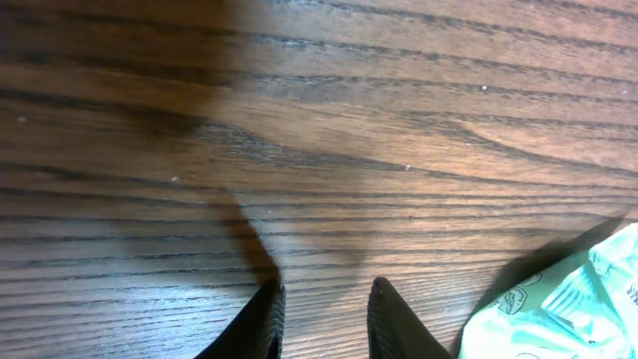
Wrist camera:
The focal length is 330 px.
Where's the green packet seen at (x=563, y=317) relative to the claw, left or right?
right

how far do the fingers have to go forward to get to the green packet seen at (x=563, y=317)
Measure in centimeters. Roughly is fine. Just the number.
2

